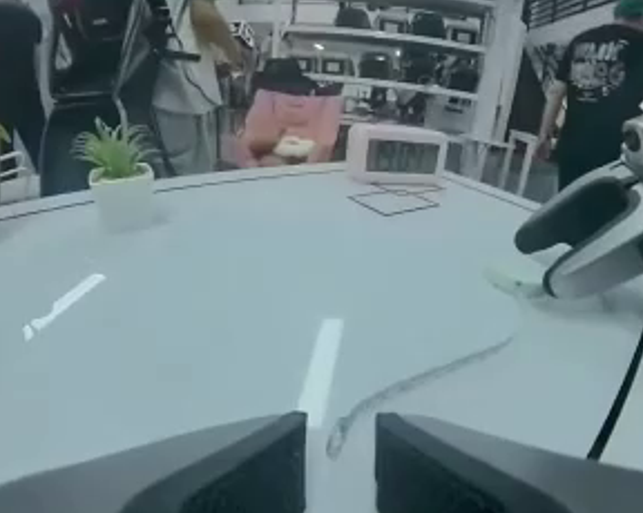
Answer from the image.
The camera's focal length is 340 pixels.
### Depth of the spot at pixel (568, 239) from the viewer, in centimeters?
24.4 cm

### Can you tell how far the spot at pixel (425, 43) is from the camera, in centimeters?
269.1 cm

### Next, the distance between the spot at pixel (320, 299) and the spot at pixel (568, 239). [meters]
0.215 m

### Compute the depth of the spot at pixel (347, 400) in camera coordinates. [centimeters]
14.5 cm

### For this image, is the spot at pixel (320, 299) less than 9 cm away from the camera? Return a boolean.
false

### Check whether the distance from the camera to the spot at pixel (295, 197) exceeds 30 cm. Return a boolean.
true

